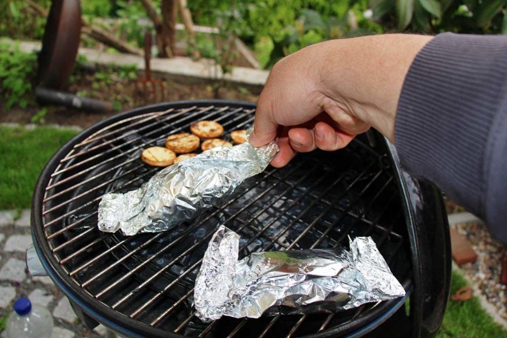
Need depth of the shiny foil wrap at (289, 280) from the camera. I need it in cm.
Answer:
approximately 71.0 centimetres
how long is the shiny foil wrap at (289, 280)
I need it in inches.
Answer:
approximately 9.1 inches
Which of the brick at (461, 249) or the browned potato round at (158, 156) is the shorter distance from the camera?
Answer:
the browned potato round
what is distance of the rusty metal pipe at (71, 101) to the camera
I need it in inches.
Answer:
approximately 61.5 inches
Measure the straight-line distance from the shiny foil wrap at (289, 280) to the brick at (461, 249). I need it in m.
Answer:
approximately 0.709 metres
